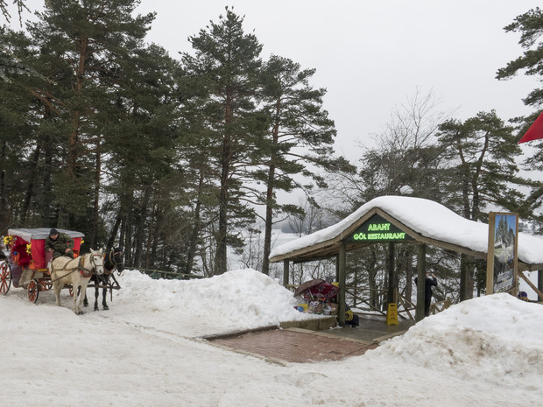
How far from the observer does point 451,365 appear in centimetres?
641

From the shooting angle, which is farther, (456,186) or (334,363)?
(456,186)

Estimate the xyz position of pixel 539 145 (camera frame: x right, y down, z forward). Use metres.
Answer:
(11.68, -2.52, 17.62)

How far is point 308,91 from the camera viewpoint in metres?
25.9

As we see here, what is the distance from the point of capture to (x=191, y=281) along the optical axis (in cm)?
1256

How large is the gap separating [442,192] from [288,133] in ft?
32.4

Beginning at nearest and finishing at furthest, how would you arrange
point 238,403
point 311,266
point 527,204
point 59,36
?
1. point 238,403
2. point 527,204
3. point 59,36
4. point 311,266

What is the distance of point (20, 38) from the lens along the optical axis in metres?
20.2

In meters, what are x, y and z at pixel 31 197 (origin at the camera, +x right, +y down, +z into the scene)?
(-18.13, -0.46, 29.03)

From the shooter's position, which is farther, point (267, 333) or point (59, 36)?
point (59, 36)

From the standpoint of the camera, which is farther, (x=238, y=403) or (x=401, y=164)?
(x=401, y=164)

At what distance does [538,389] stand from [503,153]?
23.0 meters

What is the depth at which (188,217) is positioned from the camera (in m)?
22.1

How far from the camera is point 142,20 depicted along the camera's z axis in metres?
24.0

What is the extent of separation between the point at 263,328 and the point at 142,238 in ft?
65.8

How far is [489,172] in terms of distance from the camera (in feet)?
82.8

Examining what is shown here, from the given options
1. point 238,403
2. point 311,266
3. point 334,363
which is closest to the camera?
point 238,403

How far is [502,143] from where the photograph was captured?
25.0 m

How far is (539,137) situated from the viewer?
888cm

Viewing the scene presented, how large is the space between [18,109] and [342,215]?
19.3 metres

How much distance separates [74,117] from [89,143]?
1561 millimetres

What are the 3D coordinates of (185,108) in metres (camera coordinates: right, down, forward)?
(-4.83, -5.28, 21.82)

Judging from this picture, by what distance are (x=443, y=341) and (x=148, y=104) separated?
2083 centimetres
